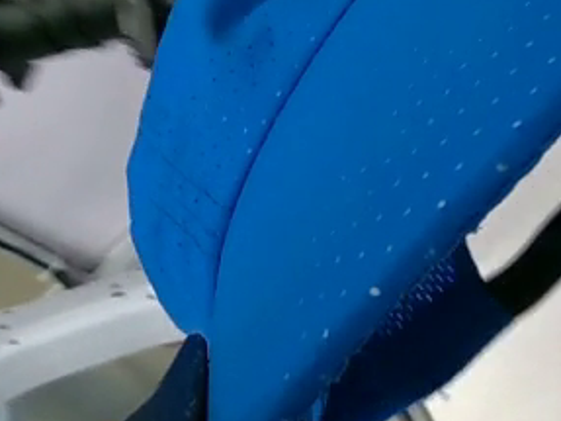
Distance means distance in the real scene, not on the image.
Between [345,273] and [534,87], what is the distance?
0.03 meters

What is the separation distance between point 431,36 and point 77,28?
0.35 m

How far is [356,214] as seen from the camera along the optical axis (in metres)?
0.09

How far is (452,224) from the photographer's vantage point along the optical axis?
0.08 metres

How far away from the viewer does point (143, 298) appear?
0.57m

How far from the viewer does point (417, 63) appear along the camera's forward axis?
0.326 ft

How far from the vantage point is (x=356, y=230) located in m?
0.09

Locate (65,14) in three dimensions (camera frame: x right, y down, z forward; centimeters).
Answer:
(-11.5, -10.4, 40.8)

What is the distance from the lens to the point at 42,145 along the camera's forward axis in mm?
856

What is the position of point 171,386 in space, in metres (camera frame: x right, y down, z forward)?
(-0.016, 0.026, 0.111)

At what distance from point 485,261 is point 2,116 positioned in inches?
20.65

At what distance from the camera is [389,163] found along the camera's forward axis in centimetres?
9.4

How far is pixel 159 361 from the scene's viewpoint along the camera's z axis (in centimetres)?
81.9

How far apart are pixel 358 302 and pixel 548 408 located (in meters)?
0.51

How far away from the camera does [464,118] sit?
88mm

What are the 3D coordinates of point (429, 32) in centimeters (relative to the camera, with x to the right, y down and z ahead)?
(1.9, -2.3, 10.1)
